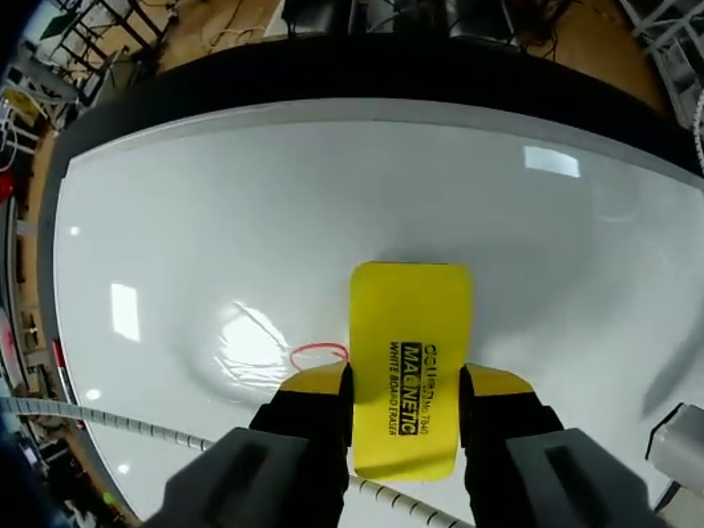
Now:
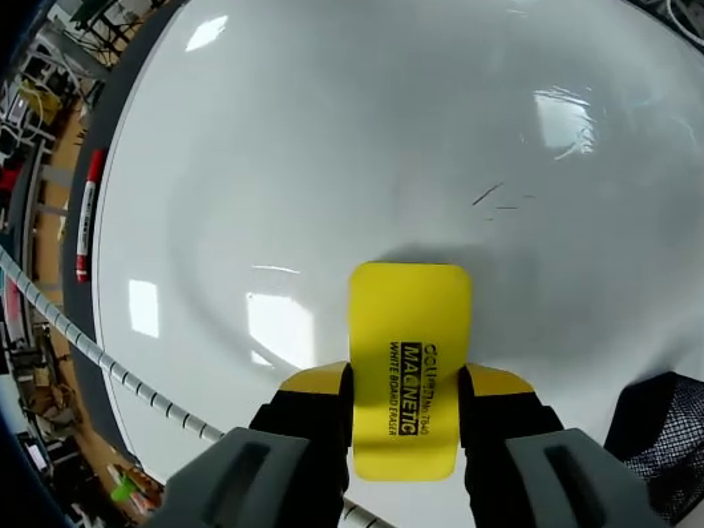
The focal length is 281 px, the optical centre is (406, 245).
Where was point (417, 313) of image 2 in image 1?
moved
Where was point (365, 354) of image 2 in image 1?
moved
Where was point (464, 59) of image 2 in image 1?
hidden
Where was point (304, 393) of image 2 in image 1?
on the gripper
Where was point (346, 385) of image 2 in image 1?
on the gripper
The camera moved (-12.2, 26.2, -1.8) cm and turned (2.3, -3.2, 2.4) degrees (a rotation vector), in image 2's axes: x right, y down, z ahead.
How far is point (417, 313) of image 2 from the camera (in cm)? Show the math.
Match in image 1: it moved, so can't triangulate
Depth by eye ≈ 9.9 cm
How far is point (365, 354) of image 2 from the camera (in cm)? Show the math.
Match in image 1: it moved, so can't triangulate
Depth by eye ≈ 9.7 cm
